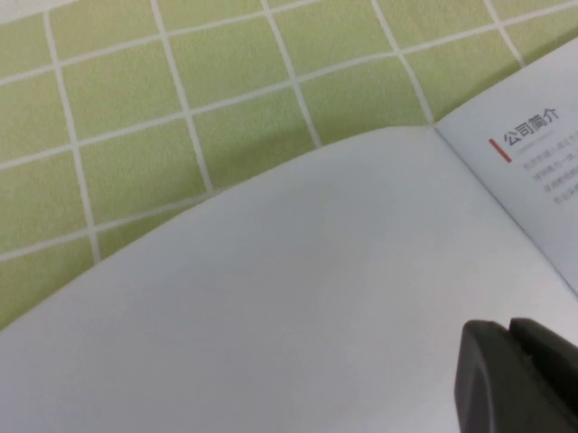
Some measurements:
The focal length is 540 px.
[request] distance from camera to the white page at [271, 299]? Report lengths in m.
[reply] 0.236 m.
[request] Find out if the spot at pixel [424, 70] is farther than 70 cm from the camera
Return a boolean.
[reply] False
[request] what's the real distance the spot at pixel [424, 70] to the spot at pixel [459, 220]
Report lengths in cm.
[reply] 8.7 cm.
